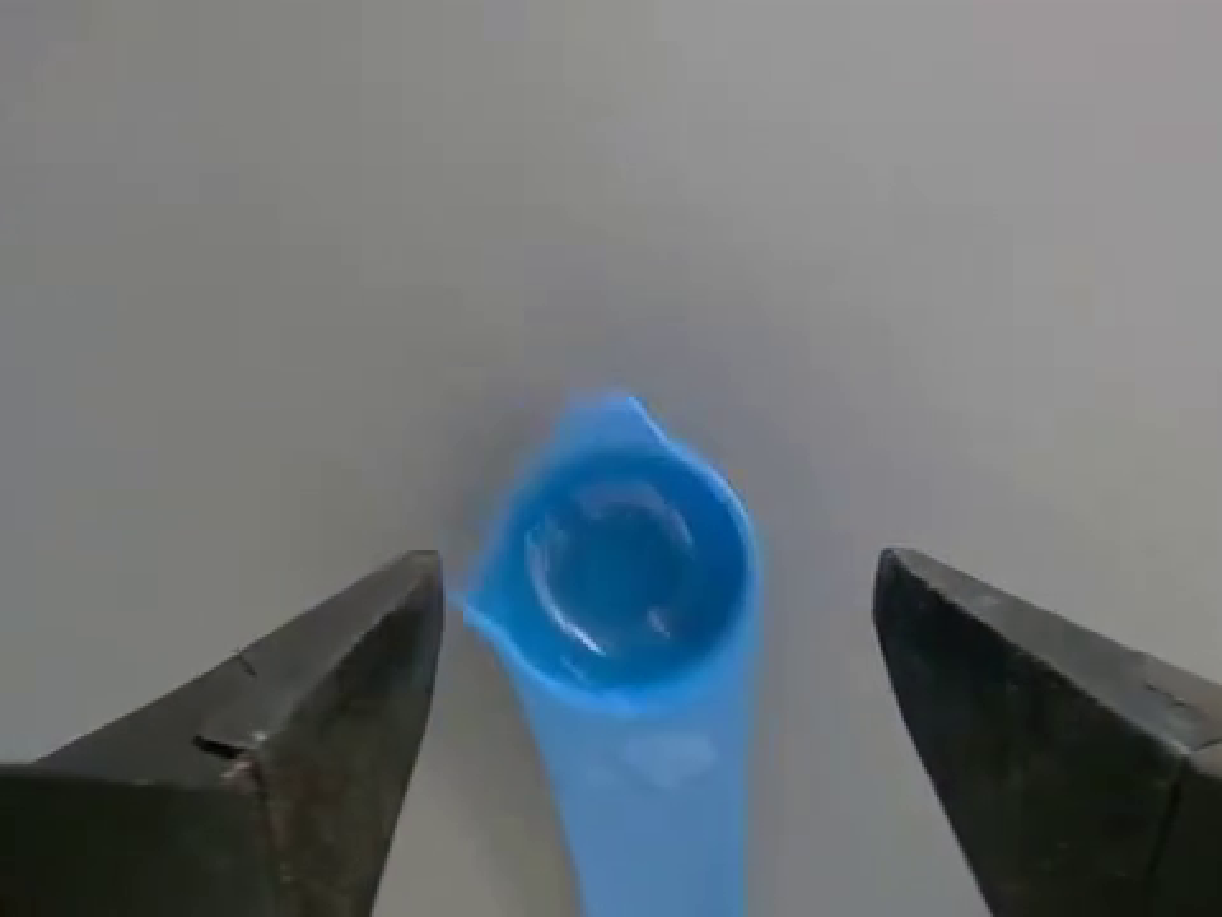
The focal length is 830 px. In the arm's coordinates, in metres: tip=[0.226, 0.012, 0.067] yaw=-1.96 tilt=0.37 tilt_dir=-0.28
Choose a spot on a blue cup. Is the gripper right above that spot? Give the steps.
Blue cup: pixel (619, 574)
Where the gripper would land: (671, 556)
Error right in the image ≈ -0.011 m
Error up in the image ≈ -0.003 m
Image right, in the arm's axes = (cos(yaw), sin(yaw)) = (cos(-1.96), sin(-1.96)) = (-0.379, -0.925)
Image up, in the arm's axes = (-sin(yaw), cos(yaw)) = (0.925, -0.379)
Move = error right * image right + error up * image up = -0.011 * (-0.379, -0.925) + (-0.003) * (0.925, -0.379) = (0.001, 0.011) m
Target = tip + move = (0.226, 0.012) + (0.001, 0.011) = (0.227, 0.023) m
Distance to move = sqrt(0.001^2 + 0.011^2) = 0.011 m
Lined up (within 0.02 m)? 0.011 < 0.02, so yes
